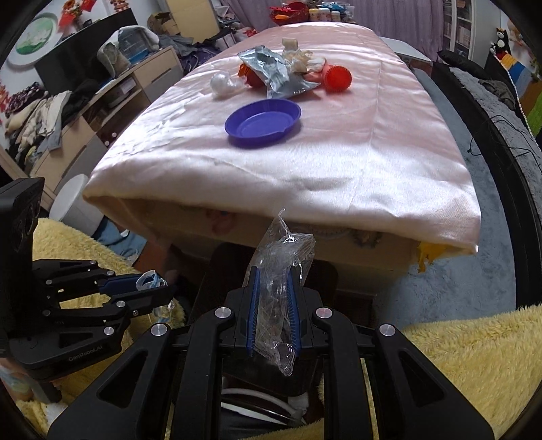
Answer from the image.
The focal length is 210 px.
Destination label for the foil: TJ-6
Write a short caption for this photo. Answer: Robot gripper beside a cluttered cloth-covered table
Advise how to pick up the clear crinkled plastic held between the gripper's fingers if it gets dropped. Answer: Pinch a bunched fold of it gently between the fingertips and lift slowly so it doesn't slip.
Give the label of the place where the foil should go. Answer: TJ-6
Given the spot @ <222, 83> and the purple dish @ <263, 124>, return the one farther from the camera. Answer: the spot @ <222, 83>
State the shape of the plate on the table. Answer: Round
